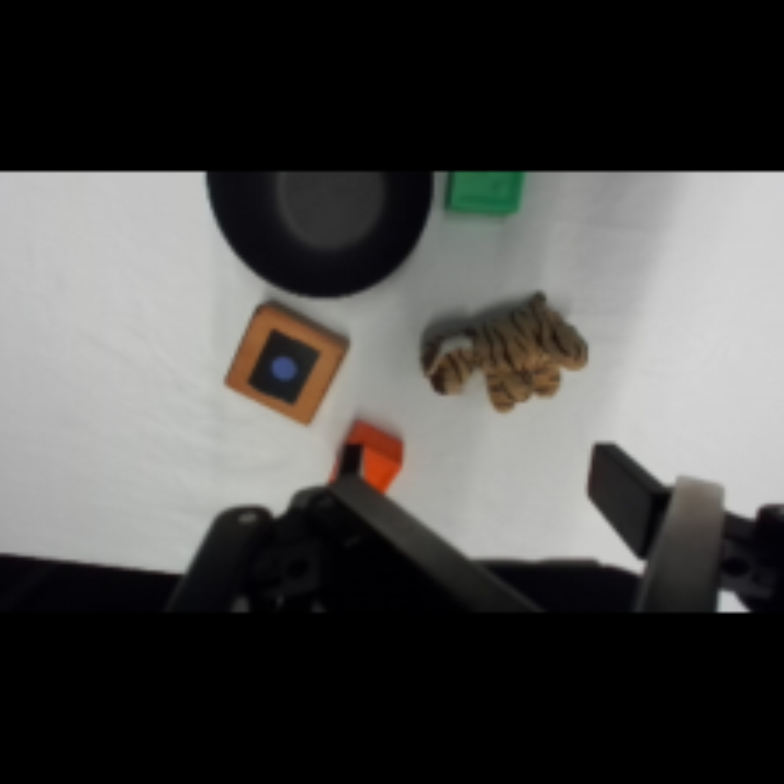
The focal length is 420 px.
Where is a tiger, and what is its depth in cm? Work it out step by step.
Pixel: (509, 351)
Edges: (436, 391), (575, 333)
Apparent size = √((575 − 436)² + (391 − 333)²) = 151 px
Physical size ≈ 12.5 cm
Distance from the camera = focal length × physical size ÷ apparent size = 420 × 12.5 ÷ 151 = 34.8 cm
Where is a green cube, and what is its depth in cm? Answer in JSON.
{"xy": [484, 190], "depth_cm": 33.3}
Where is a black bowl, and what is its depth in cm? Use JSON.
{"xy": [320, 229], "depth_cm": 39.1}
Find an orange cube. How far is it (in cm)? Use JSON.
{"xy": [372, 460], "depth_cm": 41.4}
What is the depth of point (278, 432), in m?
0.460
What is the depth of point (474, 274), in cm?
40.0
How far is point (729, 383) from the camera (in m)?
0.426
